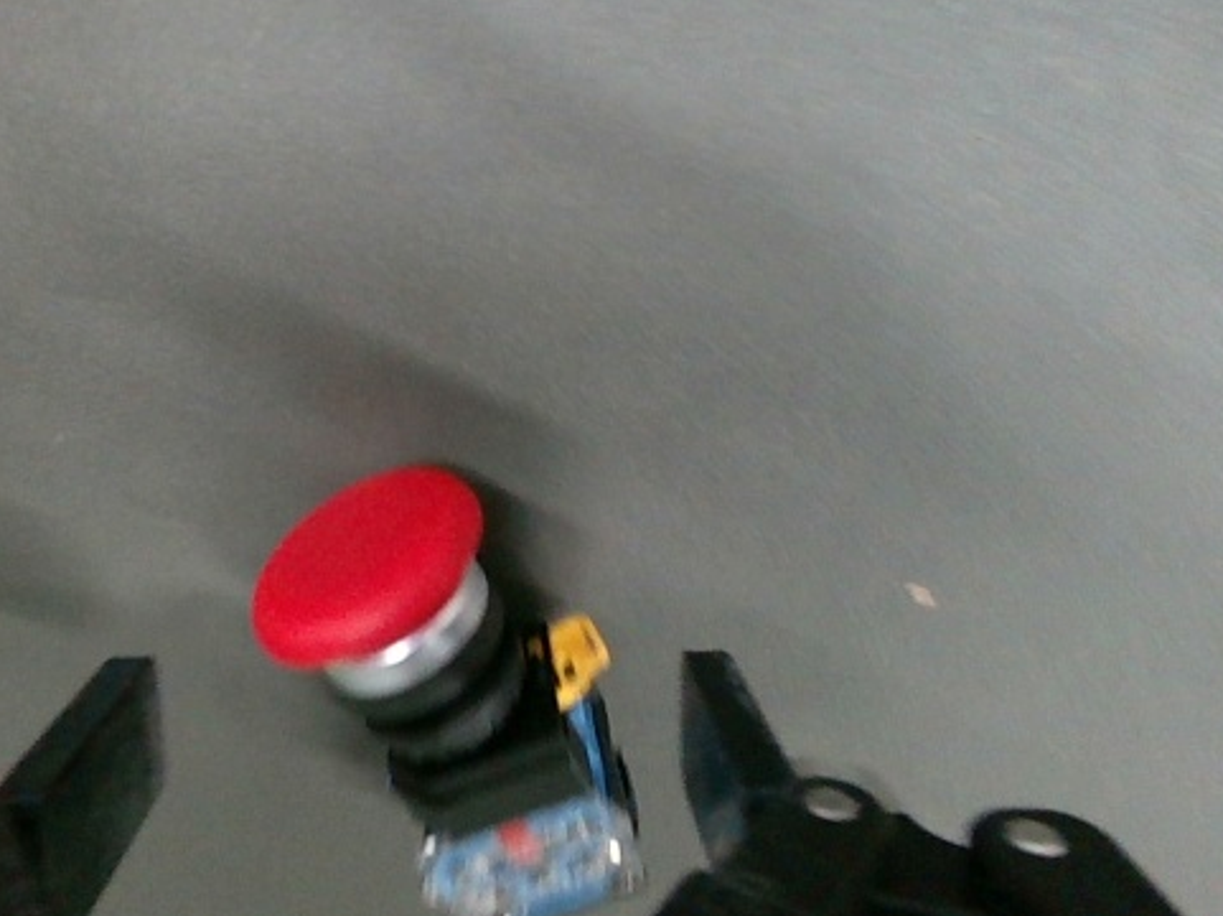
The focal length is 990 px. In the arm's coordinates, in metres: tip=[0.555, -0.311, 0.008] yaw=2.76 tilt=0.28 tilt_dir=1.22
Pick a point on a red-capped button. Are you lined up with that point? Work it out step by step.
Red-capped button: pixel (369, 558)
Going straight down, the gripper lands at: (424, 727)
Offset right in the image ≈ -0.006 m
Offset up in the image ≈ 0.039 m
Image right, in the arm's axes = (cos(yaw), sin(yaw)) = (cos(2.76), sin(2.76)) = (-0.928, 0.372)
Image up, in the arm's axes = (-sin(yaw), cos(yaw)) = (-0.372, -0.928)
Move = offset right · image right + offset up · image up = -0.006 · (-0.928, 0.372) + 0.039 · (-0.372, -0.928) = (-0.009, -0.038) m
Goal = tip + move = (0.555, -0.311) + (-0.009, -0.038) = (0.546, -0.349) m
Distance to move = √((-0.009)² + (-0.038)²) = 0.039 m
Lined up (within 0.02 m)? 0.039 ≥ 0.02, so no
